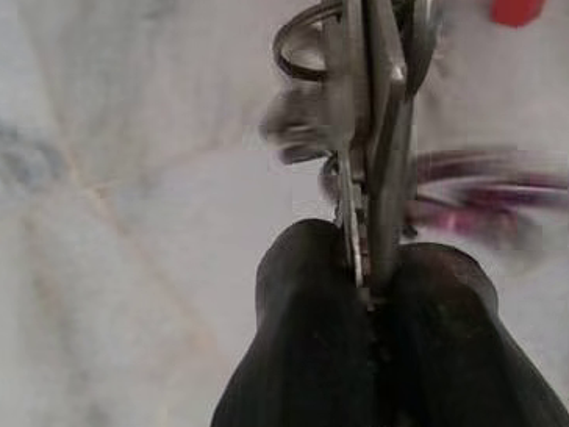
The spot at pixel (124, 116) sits 70.9 cm from the camera.
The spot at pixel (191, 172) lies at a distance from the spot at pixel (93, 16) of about 22.5 cm.
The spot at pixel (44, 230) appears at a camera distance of 67.1 cm.
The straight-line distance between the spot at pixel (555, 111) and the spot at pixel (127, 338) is 56.1 cm.
